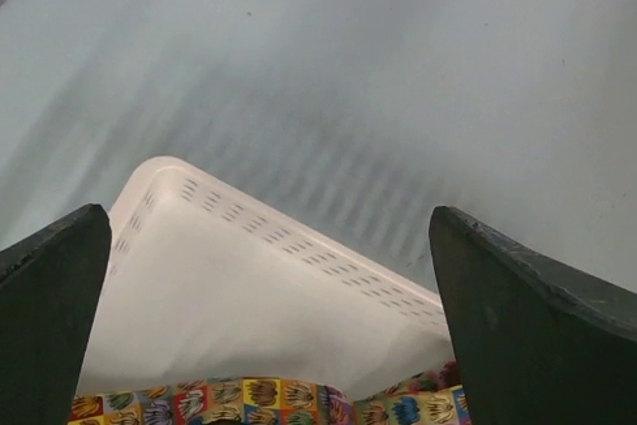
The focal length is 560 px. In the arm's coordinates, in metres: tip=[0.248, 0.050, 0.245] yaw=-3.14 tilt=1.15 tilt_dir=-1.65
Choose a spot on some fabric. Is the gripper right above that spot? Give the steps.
Fabric: pixel (252, 419)
Spot straight below the gripper: (199, 267)
Offset right in the image ≈ 0.031 m
Offset up in the image ≈ -0.088 m
Image right, in the arm's axes = (cos(yaw), sin(yaw)) = (cos(-3.14), sin(-3.14)) = (-1.000, -0.002)
Image up, in the arm's axes = (-sin(yaw), cos(yaw)) = (0.002, -1.000)
Move = offset right · image right + offset up · image up = 0.031 · (-1.000, -0.002) + (-0.088) · (0.002, -1.000) = (-0.031, 0.088) m
Goal = tip + move = (0.248, 0.050) + (-0.031, 0.088) = (0.217, 0.138) m
Distance to move = √((-0.031)² + 0.088²) = 0.093 m
Lined up (within 0.02 m)? 0.093 ≥ 0.02, so no
